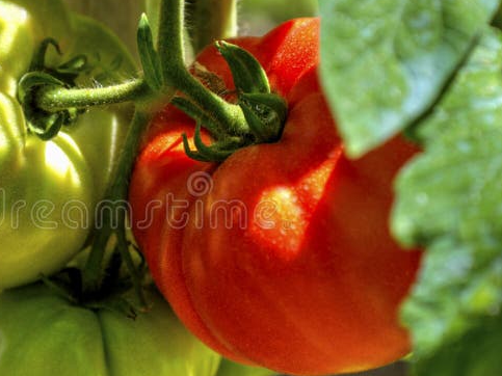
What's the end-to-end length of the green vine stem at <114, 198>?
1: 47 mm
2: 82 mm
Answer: 1
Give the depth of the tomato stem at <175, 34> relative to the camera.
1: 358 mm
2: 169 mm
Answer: 1
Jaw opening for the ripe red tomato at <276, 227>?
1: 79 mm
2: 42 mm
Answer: 1
